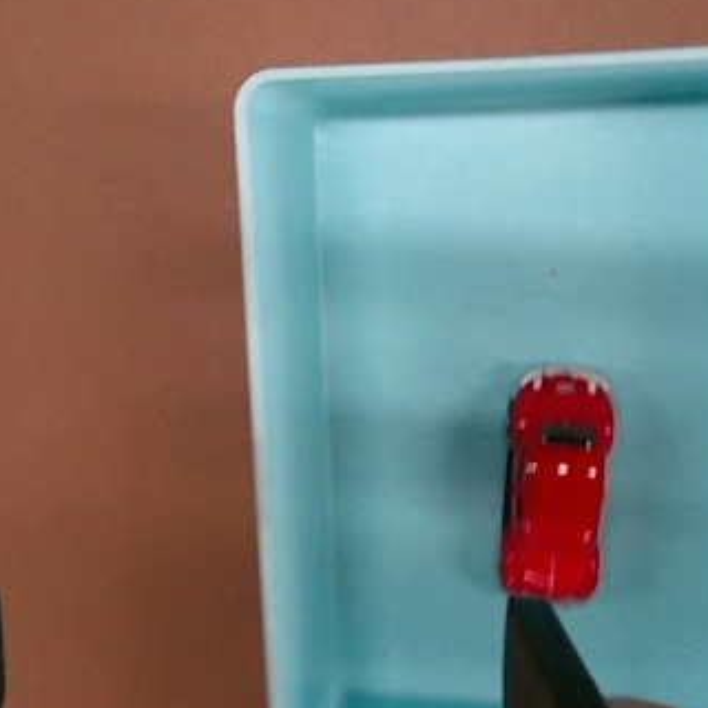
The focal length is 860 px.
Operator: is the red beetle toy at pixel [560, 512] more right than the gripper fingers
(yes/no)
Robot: Yes
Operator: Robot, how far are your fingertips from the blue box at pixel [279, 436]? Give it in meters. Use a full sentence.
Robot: The distance separating the blue box at pixel [279, 436] from the fingertips is 0.179 m.
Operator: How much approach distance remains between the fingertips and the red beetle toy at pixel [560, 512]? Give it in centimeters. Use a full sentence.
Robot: Only counting the approach direction, the red beetle toy at pixel [560, 512] is forward of the fingertip plane by 19.9 cm.
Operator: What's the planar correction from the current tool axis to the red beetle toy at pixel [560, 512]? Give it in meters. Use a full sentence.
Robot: To line the gripper up with the red beetle toy at pixel [560, 512] in its own frame, it should move 0.118 m right and 0.053 m down.
